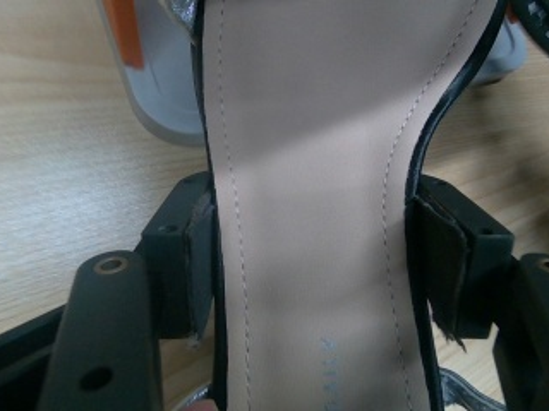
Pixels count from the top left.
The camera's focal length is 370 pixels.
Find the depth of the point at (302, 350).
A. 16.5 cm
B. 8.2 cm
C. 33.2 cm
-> B. 8.2 cm
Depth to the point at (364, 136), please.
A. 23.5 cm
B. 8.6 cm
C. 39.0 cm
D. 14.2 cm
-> B. 8.6 cm
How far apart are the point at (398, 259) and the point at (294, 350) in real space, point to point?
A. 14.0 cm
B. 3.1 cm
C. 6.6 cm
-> B. 3.1 cm
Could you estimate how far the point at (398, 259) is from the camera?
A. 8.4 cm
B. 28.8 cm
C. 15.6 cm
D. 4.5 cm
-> A. 8.4 cm
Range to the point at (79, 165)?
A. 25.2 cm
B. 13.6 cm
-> B. 13.6 cm
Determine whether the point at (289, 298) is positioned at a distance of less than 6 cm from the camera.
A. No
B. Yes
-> A. No
